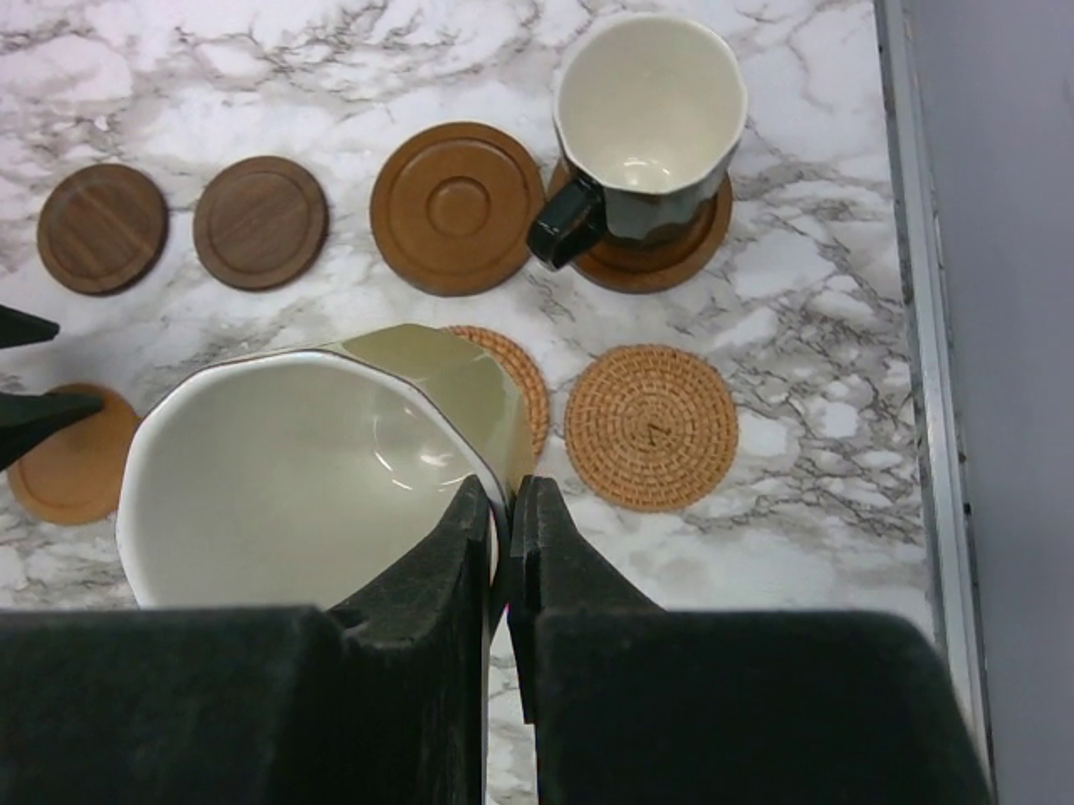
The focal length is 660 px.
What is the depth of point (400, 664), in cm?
4.3
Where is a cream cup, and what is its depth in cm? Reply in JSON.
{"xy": [650, 109], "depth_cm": 32.5}
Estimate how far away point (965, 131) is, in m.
0.40
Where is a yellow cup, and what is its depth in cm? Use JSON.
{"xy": [304, 472], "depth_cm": 17.3}
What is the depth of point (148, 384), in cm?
41.9
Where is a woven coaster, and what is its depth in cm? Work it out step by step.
Pixel: (653, 428)
Endpoints: (564, 428), (737, 428)
Apparent span = 737 - 564 = 173 px
Physical span ≈ 9.9 cm
Depth = focal length * physical span / apparent span = 660 * 9.9 / 173 = 37.8 cm
